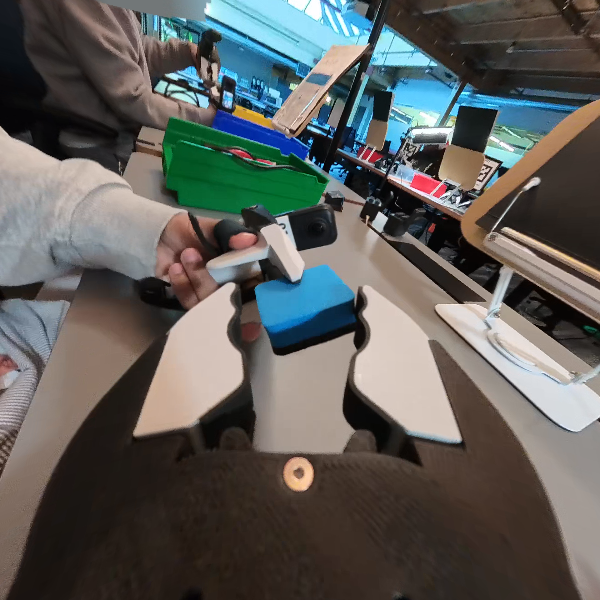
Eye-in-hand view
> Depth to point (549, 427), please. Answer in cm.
The camera is 29.0 cm from point (549, 427).
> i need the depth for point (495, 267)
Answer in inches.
I'd say 117.0 in.
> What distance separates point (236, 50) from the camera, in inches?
About 189.3 in.
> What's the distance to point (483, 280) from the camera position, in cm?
About 274.6 cm.
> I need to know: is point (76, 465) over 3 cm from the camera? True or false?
True
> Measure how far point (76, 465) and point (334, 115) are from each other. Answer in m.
4.535 m or so.
